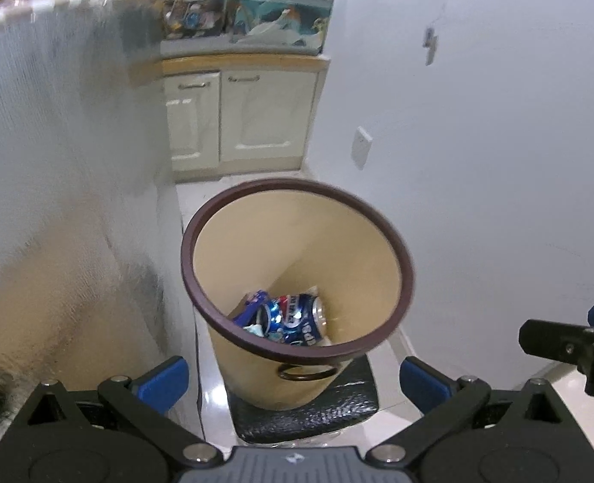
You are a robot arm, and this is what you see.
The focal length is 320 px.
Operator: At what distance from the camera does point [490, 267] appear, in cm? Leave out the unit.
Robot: 51.4
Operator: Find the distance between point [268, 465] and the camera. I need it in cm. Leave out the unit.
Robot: 5.2
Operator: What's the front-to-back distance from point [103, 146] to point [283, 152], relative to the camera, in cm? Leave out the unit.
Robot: 101.1
